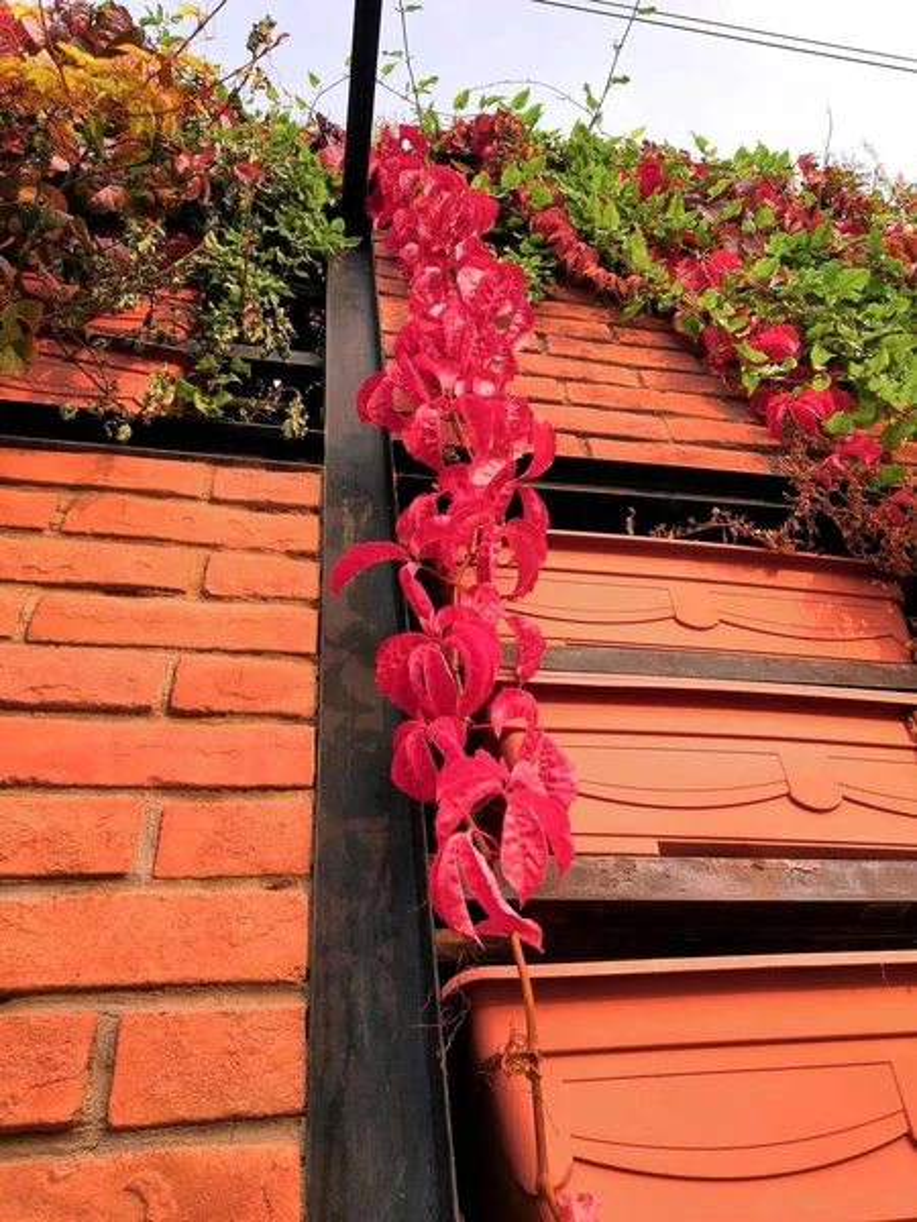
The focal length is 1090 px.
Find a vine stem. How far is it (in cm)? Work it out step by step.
Pixel: (536, 1080)
Edge pixels: (516, 933), (555, 1220)
Apparent span = √((555 - 516)² + (1220 - 933)²) = 290 px
Real span ≈ 17.4 cm
Depth = focal length · real span / apparent span = 1090 · 17.4 / 290 = 65.4 cm
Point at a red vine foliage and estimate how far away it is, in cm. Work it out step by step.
Pixel: (465, 548)
Edge pixels: (416, 133), (496, 933)
Apparent span = √((496 - 416)² + (933 - 133)²) = 804 px
Real span ≈ 69.7 cm
Depth = focal length · real span / apparent span = 1090 · 69.7 / 804 = 94.5 cm
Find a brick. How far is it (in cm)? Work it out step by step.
Pixel: (174, 624)
Edge pixels: (33, 618), (316, 630)
Apparent span = √((316 - 33)² + (630 - 618)²) = 283 px
Real span ≈ 22.8 cm
Depth = focal length · real span / apparent span = 1090 · 22.8 / 283 = 87.8 cm
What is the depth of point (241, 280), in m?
1.282
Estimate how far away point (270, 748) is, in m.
0.818
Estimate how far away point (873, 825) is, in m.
0.889
